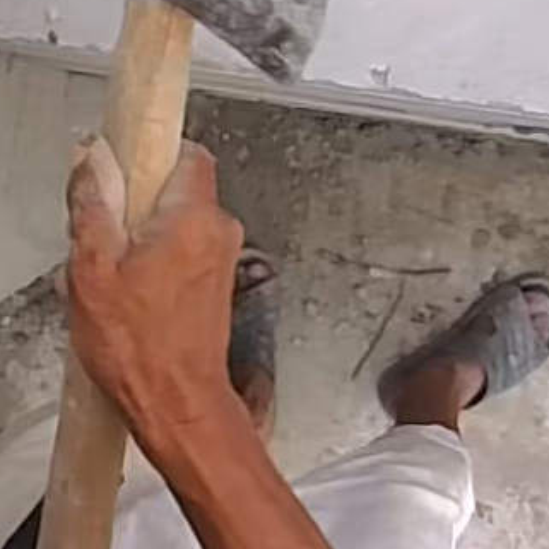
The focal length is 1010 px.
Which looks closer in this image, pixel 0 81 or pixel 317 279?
pixel 0 81

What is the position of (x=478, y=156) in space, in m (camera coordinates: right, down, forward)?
(0.265, -0.156, 1.348)

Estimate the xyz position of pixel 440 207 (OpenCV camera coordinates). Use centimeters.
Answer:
(21.9, -8.9, 136.4)

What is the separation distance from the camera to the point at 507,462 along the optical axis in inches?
55.57

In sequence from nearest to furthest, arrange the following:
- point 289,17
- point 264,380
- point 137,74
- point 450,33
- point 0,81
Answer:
point 289,17, point 137,74, point 450,33, point 0,81, point 264,380

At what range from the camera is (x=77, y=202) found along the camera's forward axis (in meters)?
0.408

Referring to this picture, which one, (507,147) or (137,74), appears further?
(507,147)

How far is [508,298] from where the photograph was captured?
1.333 metres

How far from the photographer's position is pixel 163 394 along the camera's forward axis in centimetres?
41.1

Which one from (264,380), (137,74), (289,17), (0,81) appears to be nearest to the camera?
(289,17)

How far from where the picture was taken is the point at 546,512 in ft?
4.699

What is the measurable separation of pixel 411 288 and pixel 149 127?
100.3 centimetres

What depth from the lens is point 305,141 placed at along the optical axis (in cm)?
135.3

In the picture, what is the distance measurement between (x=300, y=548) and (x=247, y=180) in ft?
3.224

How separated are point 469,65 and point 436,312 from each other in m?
0.902

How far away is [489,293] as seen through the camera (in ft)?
4.474

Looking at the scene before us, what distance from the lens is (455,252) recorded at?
1.372m

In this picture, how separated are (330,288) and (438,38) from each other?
2.944ft

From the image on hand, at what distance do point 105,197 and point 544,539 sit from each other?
3.876 ft

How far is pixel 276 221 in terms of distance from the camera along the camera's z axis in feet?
4.489

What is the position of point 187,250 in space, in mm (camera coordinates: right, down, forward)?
(-35, -10, 403)

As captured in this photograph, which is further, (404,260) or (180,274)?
(404,260)

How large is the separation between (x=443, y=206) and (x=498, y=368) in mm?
221
